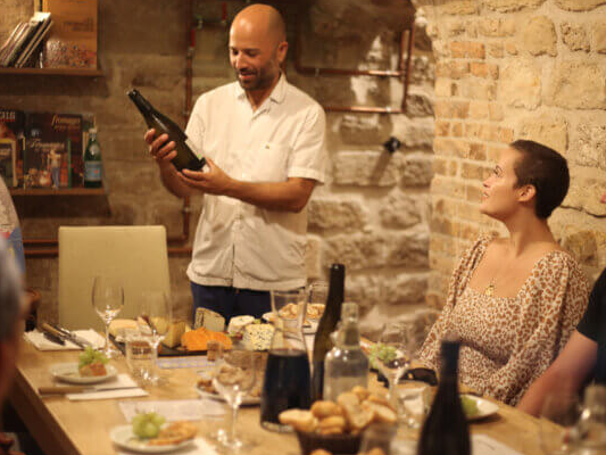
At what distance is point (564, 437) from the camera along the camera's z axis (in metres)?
1.37

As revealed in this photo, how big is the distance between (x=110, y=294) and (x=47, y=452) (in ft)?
1.44

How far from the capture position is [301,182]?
3.29 meters

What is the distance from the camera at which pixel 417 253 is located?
470cm

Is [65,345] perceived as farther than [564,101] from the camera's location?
No

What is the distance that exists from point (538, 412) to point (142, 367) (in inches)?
37.2

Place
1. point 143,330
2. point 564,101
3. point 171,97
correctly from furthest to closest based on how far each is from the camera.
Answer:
point 171,97 → point 564,101 → point 143,330

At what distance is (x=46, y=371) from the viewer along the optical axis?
215 centimetres

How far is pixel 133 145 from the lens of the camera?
4.28 metres

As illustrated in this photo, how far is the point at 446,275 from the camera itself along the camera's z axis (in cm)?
366

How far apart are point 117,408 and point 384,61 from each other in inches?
122

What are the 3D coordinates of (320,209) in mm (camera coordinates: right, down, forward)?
(85, -87, 4487)

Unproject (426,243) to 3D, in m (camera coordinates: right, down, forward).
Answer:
(0.65, 0.09, 4.73)

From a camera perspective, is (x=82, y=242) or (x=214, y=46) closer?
(x=82, y=242)

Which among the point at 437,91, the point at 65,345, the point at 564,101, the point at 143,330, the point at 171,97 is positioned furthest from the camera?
the point at 171,97

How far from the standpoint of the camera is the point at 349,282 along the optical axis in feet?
15.0

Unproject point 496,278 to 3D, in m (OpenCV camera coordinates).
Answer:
(0.56, 0.15, 2.62)

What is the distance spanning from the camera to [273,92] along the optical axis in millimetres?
3412

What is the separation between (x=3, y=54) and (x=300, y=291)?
249 centimetres

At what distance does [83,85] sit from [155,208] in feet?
2.17

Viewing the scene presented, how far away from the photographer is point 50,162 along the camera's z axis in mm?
4090

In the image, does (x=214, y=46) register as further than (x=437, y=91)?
Yes

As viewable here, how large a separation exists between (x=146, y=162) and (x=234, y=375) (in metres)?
2.81
